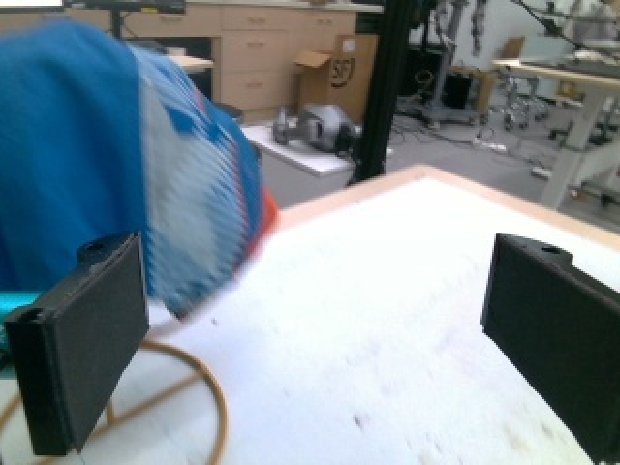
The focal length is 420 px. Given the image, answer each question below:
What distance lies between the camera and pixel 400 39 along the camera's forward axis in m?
1.464

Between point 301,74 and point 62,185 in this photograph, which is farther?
point 301,74

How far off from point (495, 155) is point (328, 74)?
51.91 inches

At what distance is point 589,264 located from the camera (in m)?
0.570

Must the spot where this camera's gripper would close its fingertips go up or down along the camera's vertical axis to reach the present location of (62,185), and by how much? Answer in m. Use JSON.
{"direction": "up", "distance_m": 0.025}

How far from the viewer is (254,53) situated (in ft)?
9.771

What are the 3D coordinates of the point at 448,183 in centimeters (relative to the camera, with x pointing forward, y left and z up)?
(79.9, -25.3, 9.1)

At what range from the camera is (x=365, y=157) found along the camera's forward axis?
1.653 m

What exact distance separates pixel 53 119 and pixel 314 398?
0.273 m

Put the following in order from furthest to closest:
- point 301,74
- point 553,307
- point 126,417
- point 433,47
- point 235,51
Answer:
point 433,47 > point 301,74 > point 235,51 > point 126,417 > point 553,307

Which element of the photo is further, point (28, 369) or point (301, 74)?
point (301, 74)

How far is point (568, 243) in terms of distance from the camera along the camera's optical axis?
0.613 metres

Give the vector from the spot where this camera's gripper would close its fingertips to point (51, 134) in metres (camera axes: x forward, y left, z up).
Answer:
(0.031, 0.093, 0.043)

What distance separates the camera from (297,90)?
3.391m

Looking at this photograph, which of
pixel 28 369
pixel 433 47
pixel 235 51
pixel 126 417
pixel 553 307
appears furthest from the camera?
pixel 433 47

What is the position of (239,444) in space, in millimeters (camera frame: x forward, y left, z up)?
(291, 50, -149)

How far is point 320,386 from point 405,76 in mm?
3859

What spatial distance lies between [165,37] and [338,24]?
1.477 metres

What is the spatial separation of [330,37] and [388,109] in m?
2.115

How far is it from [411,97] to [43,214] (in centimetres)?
405.1

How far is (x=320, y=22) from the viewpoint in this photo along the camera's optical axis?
3.255m

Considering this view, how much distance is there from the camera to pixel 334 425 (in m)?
0.315

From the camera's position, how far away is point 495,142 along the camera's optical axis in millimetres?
3367

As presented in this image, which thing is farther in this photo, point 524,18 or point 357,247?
point 524,18

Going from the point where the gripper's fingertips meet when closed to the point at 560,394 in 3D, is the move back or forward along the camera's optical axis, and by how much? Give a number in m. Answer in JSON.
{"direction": "back", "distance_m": 0.032}

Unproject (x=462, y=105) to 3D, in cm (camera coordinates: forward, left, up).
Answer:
(411.6, -143.1, 120.4)

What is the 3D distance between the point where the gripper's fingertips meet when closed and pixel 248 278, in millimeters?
354
